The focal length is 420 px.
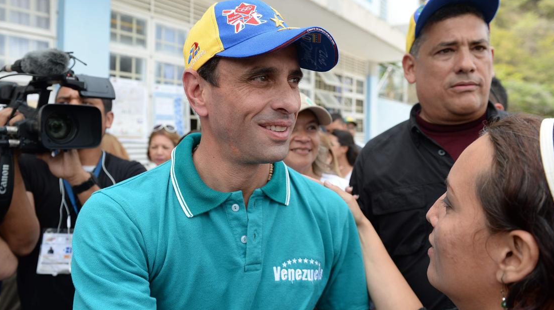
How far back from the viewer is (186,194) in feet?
4.71

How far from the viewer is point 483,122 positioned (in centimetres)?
207

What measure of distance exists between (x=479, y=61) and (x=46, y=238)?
7.95 feet

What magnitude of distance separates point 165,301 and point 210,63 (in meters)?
0.82

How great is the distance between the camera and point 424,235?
197 cm

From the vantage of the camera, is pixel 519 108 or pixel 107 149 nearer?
pixel 107 149

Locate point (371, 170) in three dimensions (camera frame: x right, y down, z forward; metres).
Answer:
(0.49, 0.08, 2.18)

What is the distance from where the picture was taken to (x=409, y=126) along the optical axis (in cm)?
223

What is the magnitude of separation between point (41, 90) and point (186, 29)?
5.63 meters

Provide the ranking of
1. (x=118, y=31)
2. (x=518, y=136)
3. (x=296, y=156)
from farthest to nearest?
(x=118, y=31) > (x=296, y=156) > (x=518, y=136)

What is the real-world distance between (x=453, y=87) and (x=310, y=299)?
1234mm

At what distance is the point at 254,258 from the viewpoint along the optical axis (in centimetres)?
143

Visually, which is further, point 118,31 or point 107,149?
point 118,31

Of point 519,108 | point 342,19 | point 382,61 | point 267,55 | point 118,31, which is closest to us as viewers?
point 267,55

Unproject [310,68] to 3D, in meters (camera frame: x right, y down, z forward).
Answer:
(0.14, -0.35, 1.70)

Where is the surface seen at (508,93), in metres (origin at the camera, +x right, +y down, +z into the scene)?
(10.80, -2.86, 19.73)

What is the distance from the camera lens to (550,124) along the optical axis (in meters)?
1.02

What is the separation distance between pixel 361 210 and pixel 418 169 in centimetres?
34

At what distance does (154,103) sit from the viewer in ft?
22.1

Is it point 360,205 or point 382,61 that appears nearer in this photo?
point 360,205

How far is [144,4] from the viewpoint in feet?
21.6

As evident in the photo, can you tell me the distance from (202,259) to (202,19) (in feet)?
2.85

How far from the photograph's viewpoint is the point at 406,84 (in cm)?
1802
